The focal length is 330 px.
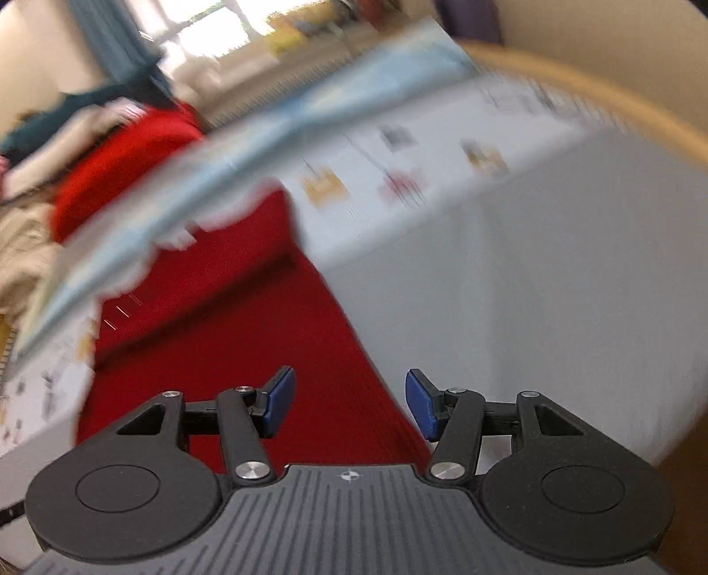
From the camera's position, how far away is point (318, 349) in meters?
0.320

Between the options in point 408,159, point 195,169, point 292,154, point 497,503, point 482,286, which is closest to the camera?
point 497,503

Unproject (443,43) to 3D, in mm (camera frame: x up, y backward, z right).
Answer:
(664, -654, 241)

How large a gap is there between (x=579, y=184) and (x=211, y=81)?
54.38 inches

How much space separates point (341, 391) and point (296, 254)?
187mm

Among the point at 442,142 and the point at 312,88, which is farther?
the point at 312,88

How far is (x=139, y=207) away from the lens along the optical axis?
2.625 ft

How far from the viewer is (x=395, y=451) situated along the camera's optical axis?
0.241 metres

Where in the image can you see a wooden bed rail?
[620, 102]

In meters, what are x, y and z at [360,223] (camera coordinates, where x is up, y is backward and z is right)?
(0.098, -0.431, 0.012)

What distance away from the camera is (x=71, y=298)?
706 millimetres

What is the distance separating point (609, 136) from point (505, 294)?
37.5 centimetres

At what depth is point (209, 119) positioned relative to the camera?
1129mm

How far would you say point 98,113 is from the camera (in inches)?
27.53

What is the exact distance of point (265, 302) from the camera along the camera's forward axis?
37.9 cm

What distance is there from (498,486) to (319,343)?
0.918 feet

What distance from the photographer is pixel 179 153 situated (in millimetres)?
764

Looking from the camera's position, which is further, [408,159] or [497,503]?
[408,159]
